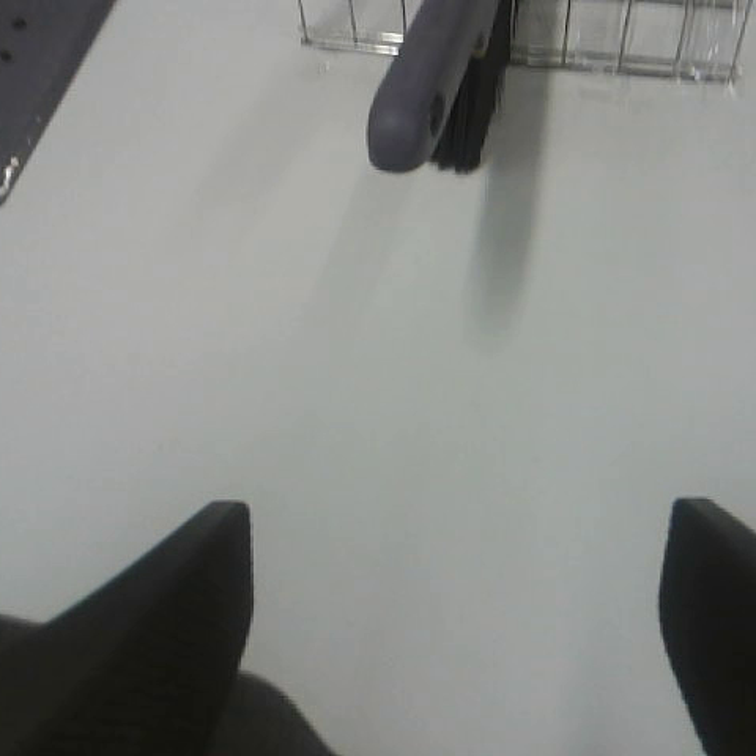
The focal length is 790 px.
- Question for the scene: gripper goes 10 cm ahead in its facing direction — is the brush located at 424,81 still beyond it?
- Yes
